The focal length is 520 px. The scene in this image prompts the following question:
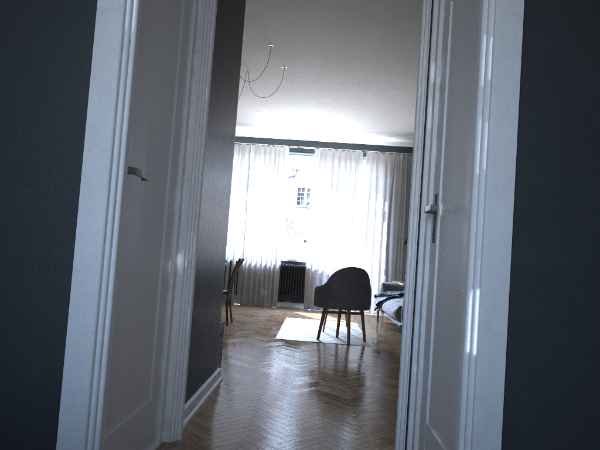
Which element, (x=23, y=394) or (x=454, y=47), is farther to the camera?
(x=454, y=47)

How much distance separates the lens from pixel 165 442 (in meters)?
2.31

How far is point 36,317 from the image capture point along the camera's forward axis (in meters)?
1.44

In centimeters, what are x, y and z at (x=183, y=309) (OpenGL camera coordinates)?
(-53, -34, -235)

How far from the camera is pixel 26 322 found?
1441mm

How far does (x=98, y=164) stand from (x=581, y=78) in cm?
135

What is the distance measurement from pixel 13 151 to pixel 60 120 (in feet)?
0.52

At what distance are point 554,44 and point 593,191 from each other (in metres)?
0.42

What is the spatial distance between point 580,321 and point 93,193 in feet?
4.47

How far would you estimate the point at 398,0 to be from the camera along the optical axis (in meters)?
4.22

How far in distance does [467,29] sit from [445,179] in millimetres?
568

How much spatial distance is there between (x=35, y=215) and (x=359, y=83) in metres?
5.28

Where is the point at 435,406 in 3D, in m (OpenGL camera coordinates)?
(0.52, -0.67, -2.01)

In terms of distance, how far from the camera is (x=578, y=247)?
1.40 m

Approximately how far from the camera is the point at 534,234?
4.62 ft

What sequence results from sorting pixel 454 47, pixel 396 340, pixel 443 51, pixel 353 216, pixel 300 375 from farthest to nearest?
pixel 353 216, pixel 396 340, pixel 300 375, pixel 443 51, pixel 454 47

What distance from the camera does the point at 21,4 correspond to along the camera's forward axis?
149 cm

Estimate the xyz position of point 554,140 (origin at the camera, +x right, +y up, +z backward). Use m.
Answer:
(0.70, 0.25, -1.42)

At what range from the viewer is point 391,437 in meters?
2.59

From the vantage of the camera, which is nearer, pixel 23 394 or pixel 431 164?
pixel 23 394

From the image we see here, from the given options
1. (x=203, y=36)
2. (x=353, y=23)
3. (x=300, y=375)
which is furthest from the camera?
(x=353, y=23)

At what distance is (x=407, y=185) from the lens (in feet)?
29.1
